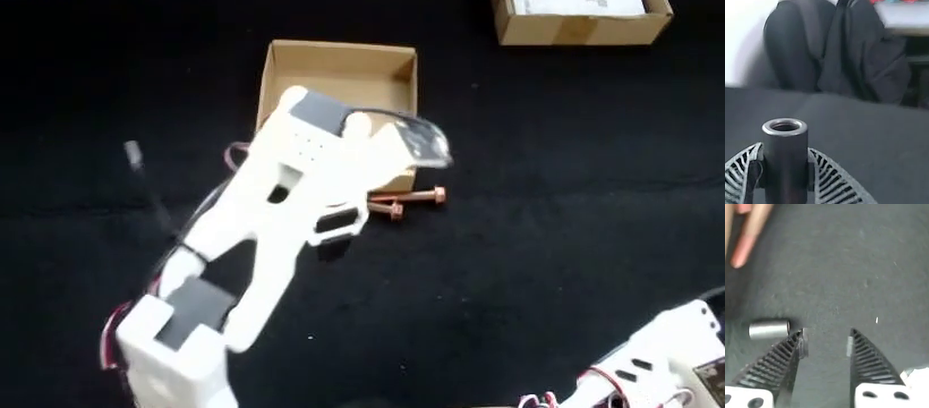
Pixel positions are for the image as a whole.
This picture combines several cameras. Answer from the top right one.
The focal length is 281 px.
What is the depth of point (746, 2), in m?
0.768
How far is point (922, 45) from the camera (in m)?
1.210
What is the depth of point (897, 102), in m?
0.913
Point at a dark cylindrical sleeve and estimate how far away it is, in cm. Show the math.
Location: (784, 168)
Endpoints: (762, 164), (808, 166)
Size in the image = √((808 - 762)² + (166 - 164)²) = 46 px
True size ≈ 2.0 cm
Distance = focal length × true size / size in the image = 281 × 2.0 / 46 = 12.2 cm
